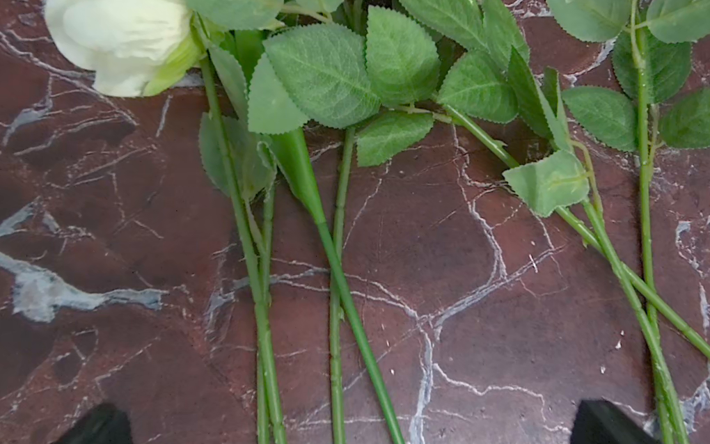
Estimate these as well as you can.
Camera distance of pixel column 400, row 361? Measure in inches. 10in
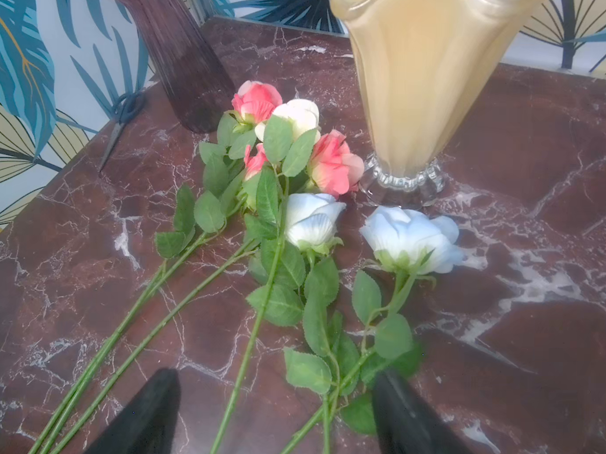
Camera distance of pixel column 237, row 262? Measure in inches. 14in
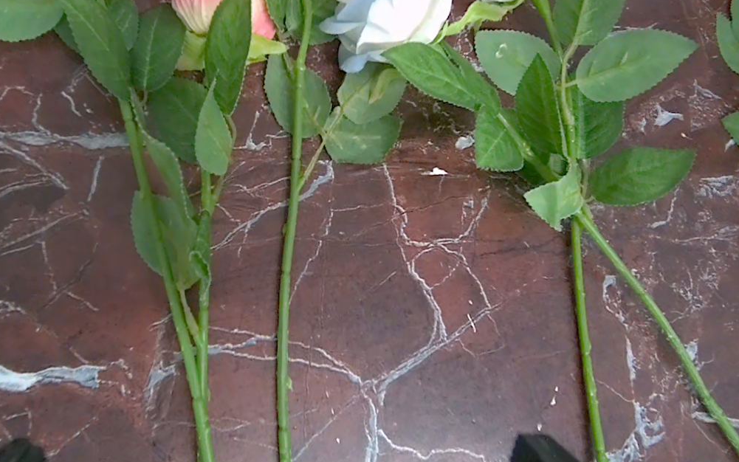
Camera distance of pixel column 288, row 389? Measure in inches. 10in
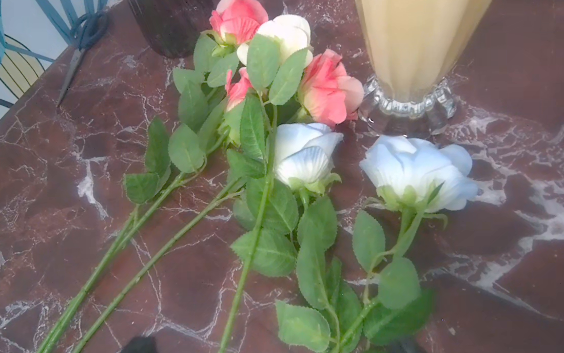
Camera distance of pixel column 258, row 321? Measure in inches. 12in
